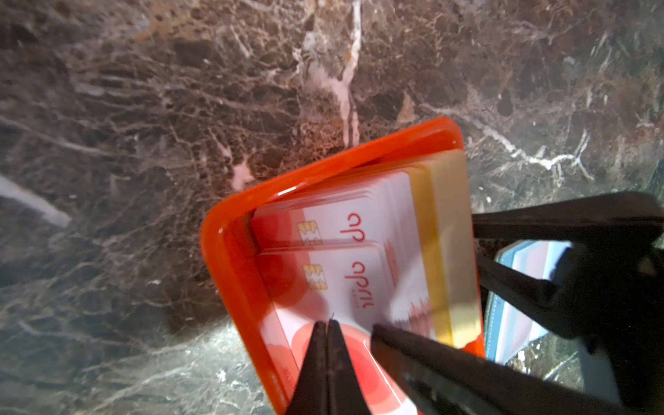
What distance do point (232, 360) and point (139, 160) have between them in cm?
9.0

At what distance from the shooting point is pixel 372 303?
8.7 centimetres

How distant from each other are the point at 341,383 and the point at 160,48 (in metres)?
0.116

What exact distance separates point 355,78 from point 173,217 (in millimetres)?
98

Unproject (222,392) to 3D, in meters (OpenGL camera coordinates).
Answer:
(-0.048, -0.084, -0.109)

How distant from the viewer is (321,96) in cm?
10.6

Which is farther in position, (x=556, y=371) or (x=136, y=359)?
(x=556, y=371)

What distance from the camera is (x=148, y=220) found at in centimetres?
8.7

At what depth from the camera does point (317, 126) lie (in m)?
0.108

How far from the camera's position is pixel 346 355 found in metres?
0.073

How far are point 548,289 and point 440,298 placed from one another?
6.0 centimetres

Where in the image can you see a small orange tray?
[222, 251]

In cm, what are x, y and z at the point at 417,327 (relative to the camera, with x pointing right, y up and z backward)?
(3.7, -4.7, -9.3)

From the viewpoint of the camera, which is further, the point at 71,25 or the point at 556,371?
the point at 556,371

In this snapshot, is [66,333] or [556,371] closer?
[66,333]

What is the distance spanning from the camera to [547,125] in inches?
7.13

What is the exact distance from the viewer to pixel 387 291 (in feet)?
0.278

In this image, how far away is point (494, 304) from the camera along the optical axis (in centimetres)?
16.3
